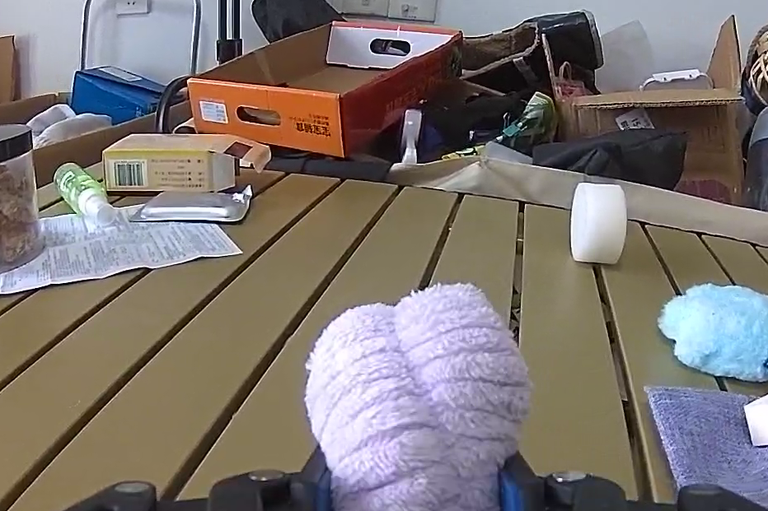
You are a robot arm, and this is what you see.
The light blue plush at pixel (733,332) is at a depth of 30.5 cm.
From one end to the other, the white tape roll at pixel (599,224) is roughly 5.9 cm.
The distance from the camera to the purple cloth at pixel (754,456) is 24.2 cm.
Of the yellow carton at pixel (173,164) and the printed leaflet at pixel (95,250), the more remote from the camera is the yellow carton.
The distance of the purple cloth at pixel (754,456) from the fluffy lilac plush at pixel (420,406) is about 19.8 cm.
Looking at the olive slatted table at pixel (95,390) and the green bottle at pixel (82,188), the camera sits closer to the olive slatted table.
